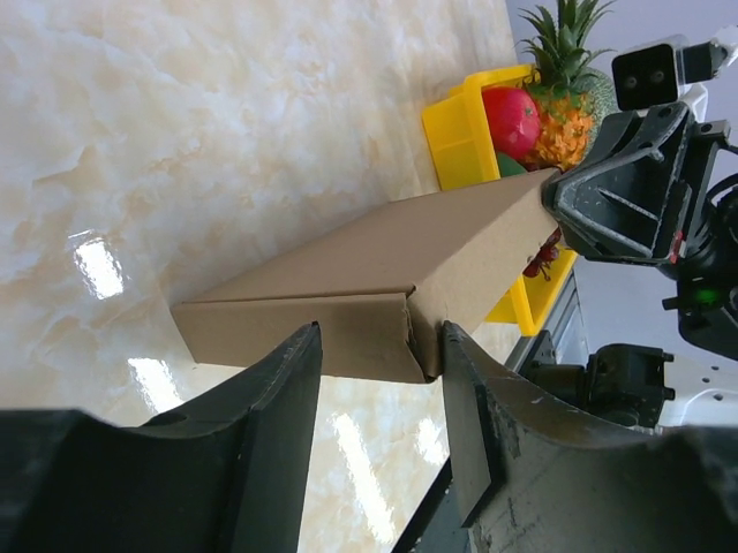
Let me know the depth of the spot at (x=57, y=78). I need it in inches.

7.0 in or so.

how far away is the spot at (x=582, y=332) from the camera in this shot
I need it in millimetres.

Looks like 835 mm.

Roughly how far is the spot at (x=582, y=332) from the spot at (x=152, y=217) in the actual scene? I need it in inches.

Looks like 31.8 in.

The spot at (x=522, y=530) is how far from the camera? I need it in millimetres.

The depth is 67 mm.

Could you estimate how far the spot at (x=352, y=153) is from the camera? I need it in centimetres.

About 32.9 cm.

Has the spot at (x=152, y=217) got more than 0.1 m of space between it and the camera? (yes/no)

Yes.

